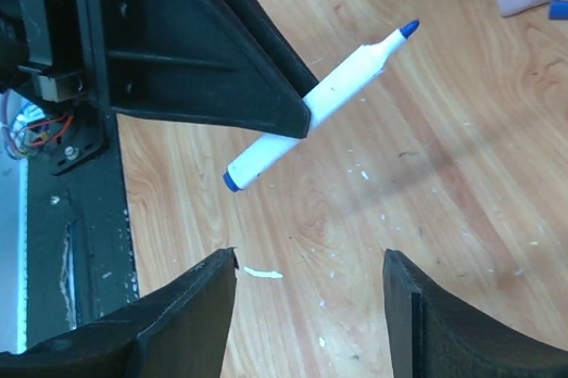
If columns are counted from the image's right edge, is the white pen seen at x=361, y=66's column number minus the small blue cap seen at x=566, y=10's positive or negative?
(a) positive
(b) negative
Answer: a
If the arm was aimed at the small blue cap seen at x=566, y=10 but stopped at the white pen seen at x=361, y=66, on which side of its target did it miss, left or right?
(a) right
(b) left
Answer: b
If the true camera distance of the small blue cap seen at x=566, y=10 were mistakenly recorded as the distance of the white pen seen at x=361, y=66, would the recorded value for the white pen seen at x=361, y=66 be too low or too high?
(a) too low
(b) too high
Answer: b
